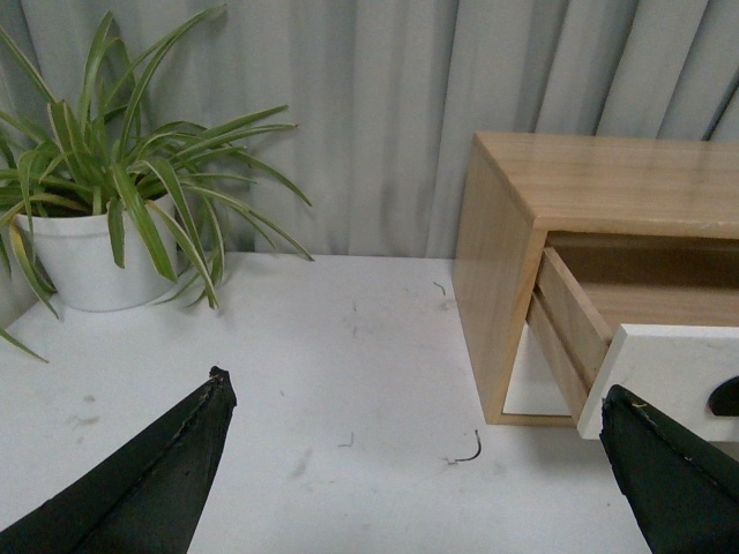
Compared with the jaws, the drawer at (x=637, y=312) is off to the right.
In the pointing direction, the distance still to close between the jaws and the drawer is 9in.
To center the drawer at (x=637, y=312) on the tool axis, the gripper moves 8in right and 5in down.
